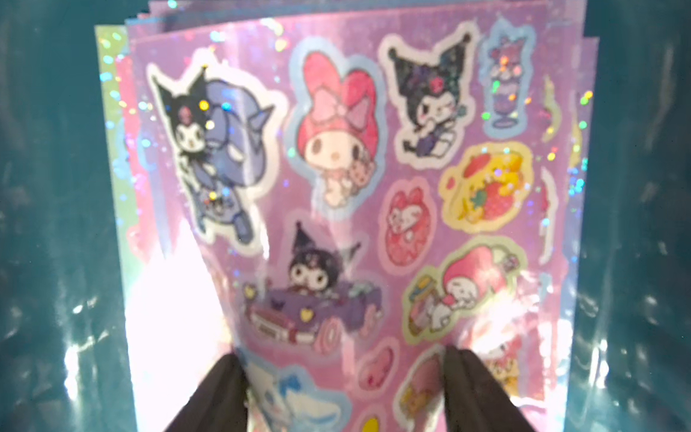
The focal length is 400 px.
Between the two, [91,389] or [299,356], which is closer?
[299,356]

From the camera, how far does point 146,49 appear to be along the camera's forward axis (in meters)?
0.067

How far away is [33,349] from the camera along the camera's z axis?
100mm

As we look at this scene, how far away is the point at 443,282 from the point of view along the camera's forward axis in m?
0.086

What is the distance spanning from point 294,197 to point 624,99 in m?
0.074

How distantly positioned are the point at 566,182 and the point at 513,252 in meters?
0.019

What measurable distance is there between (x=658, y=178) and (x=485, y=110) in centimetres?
4.7

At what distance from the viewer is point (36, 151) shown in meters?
0.084

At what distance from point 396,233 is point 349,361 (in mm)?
26

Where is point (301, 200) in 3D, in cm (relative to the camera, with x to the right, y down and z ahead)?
(-0.8, -0.3, 7.4)

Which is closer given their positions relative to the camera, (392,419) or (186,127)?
(186,127)

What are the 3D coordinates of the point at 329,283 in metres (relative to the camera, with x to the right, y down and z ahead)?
(-0.003, 0.011, 0.079)

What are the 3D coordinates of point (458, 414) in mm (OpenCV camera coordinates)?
(22, 36, 87)

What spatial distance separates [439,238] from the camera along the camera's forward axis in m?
0.082

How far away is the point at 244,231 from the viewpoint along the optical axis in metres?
0.076

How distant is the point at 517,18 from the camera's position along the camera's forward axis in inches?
2.81

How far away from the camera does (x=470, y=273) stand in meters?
0.087

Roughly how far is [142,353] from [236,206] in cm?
5.1

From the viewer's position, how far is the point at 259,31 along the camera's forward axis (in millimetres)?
62

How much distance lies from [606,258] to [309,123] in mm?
80

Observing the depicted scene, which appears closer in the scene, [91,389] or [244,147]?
[244,147]
